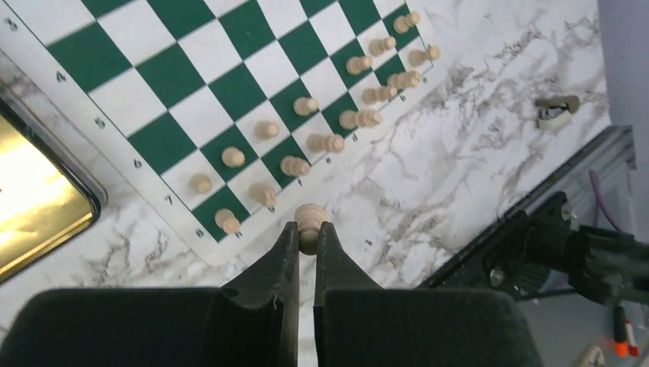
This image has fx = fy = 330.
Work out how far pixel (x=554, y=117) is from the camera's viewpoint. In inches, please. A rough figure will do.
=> 18 inches
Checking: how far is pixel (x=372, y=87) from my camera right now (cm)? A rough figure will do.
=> 34 centimetres
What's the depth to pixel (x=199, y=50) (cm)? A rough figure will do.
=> 26 centimetres
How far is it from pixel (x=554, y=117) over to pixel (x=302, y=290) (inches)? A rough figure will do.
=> 20 inches
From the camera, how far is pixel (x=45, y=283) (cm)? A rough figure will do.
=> 24 centimetres
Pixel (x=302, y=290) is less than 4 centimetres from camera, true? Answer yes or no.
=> no
